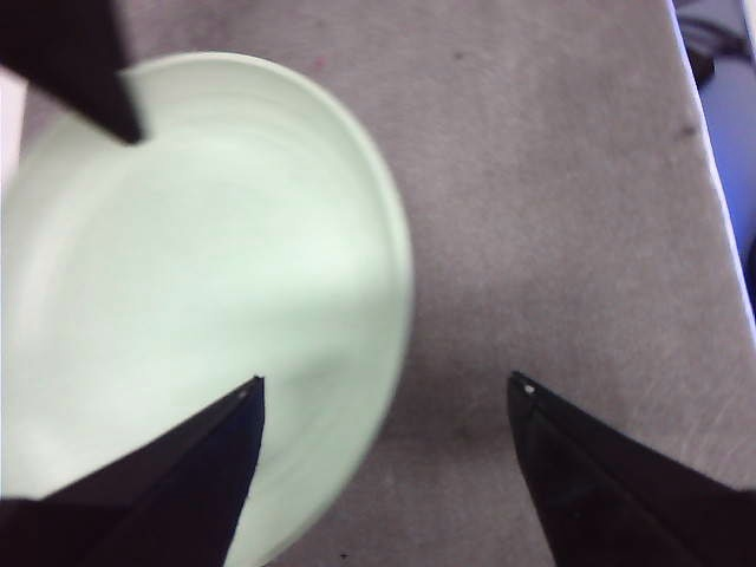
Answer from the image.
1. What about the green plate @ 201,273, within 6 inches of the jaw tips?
yep
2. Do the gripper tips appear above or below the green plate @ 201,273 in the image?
below
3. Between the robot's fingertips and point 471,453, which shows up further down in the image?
point 471,453
